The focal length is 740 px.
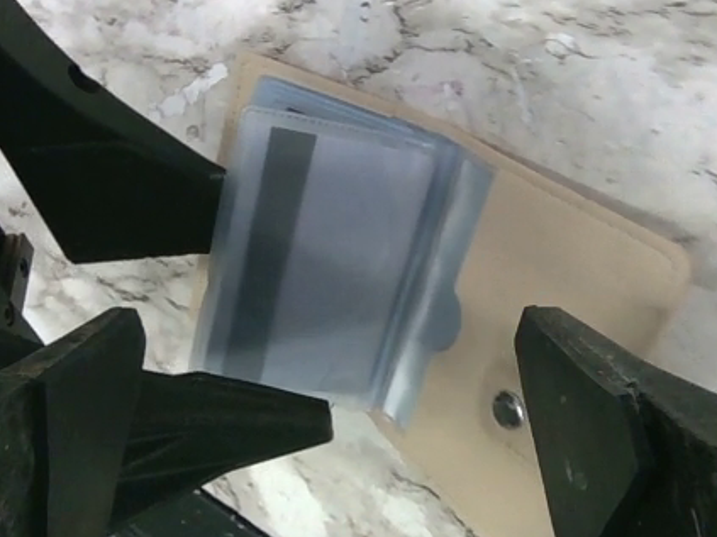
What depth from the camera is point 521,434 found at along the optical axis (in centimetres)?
21.4

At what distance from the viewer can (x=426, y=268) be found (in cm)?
22.2

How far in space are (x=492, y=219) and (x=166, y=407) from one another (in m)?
0.102

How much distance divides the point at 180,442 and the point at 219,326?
0.186ft

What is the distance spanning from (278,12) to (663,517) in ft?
0.648

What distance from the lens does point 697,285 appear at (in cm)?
19.3

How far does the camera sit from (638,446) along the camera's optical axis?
9.0 centimetres

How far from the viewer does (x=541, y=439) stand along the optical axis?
0.450ft

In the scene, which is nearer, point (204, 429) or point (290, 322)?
point (204, 429)

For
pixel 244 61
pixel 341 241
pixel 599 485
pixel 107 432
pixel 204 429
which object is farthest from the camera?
pixel 244 61

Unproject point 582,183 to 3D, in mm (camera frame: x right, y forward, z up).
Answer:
(62, 201, 23)

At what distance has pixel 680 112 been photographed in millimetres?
184

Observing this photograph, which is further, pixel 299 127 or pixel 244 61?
pixel 244 61

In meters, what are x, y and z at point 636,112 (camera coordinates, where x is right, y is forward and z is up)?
(0.073, 0.189, 0.041)

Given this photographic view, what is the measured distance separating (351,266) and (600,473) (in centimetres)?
13.0

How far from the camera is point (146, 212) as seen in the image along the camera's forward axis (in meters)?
0.211

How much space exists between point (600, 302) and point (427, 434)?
0.239 feet

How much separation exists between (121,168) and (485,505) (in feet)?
0.482

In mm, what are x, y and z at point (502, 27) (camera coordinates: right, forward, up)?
(40, 201, 67)

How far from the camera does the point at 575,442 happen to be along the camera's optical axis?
0.381ft

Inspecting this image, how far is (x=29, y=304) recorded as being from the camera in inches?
13.58

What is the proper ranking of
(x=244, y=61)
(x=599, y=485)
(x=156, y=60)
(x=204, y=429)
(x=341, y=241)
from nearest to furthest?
(x=599, y=485)
(x=204, y=429)
(x=341, y=241)
(x=244, y=61)
(x=156, y=60)

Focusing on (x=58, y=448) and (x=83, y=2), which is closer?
(x=58, y=448)
